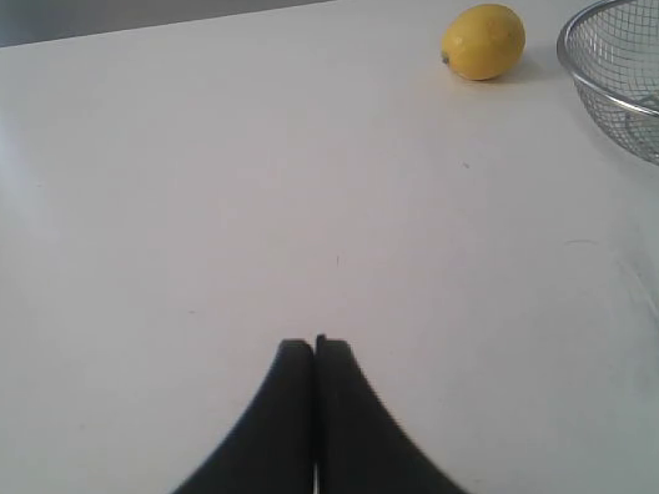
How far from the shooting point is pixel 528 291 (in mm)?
326

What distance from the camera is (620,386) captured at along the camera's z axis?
28.2 cm

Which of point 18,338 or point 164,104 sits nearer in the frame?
point 18,338

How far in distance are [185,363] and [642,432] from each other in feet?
0.681

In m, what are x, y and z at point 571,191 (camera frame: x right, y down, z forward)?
(0.147, -0.034, 0.382)

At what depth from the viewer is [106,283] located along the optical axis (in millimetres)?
360

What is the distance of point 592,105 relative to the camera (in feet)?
1.271

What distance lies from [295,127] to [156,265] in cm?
16.5

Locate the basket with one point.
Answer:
(644,112)

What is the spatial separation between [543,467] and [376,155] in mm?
238

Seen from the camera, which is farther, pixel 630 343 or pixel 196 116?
pixel 196 116

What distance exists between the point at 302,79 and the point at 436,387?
331 mm

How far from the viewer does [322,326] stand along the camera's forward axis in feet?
1.050

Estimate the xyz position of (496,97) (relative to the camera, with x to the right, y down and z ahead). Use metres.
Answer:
(0.128, -0.115, 0.476)

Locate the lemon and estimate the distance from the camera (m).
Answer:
(484, 43), 0.461 m

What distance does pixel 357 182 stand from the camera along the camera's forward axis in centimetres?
40.9

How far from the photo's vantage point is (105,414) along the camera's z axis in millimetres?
292

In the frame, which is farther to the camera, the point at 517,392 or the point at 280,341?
the point at 280,341

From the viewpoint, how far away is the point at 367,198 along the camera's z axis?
1.297 ft
